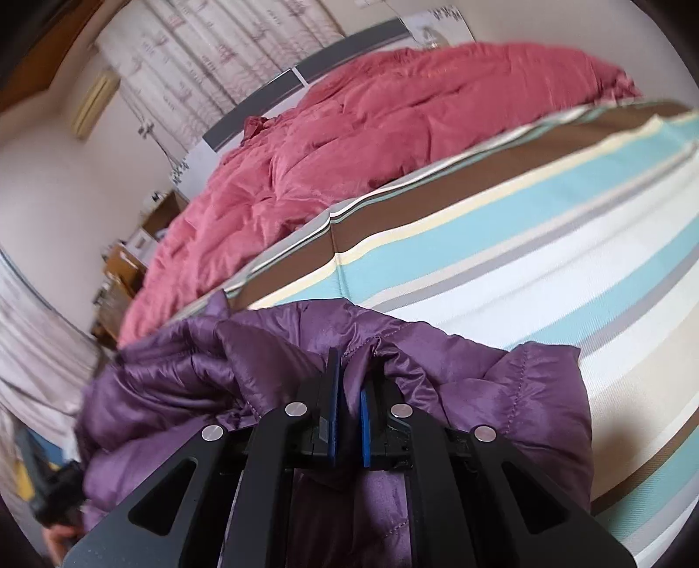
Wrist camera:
The depth at the spot at pixel x=332, y=126 is 51.7 centimeters.
The distance from the camera to the spot at pixel x=534, y=168 is 16.3 centimeters.
In the real scene, the spot at pixel x=437, y=460 and the spot at pixel x=216, y=247 are separated by 53.1 centimeters, point to point.
Measured from the camera, the farther of the spot at pixel x=275, y=156 and the spot at pixel x=216, y=247 is the spot at pixel x=275, y=156.
In this image, the depth of the spot at pixel x=437, y=460 is roughly 5.5 centimeters.
The camera's distance to the spot at pixel x=416, y=250 comes out to 17.9 centimeters.
